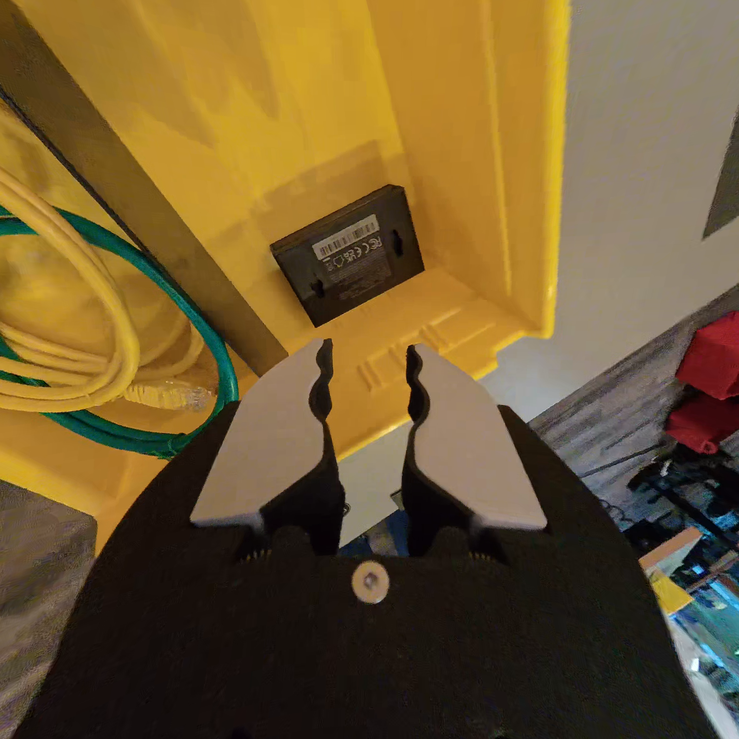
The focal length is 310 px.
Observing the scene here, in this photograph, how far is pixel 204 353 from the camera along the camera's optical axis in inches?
8.14

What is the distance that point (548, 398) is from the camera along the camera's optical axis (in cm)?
39.9

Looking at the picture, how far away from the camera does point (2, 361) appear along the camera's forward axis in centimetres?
14.7

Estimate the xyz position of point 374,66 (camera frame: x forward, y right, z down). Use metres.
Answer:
(0.159, 0.002, -0.155)

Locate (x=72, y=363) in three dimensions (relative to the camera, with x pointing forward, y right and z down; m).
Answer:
(0.175, -0.168, -0.003)

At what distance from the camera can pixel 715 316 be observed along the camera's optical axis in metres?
1.842

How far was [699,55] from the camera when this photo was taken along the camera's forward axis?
0.216m

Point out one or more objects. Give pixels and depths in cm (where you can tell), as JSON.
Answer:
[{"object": "dark divider", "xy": [168, 224], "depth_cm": 14.2}, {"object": "green cord", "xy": [195, 318]}, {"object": "yellow bin", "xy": [520, 200], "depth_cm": 13.3}, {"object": "black switch", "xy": [348, 256], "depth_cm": 18.4}]

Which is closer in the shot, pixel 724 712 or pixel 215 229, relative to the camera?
pixel 215 229

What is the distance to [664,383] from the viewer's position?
2106 mm

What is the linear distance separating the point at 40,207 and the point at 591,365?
48.3 centimetres

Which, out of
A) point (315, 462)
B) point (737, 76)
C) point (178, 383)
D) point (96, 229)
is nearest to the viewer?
point (315, 462)

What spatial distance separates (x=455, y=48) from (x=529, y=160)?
51mm

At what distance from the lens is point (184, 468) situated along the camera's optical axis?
2.80 inches

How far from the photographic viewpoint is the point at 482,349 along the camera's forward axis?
6.83 inches

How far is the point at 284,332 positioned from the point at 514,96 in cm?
17.3
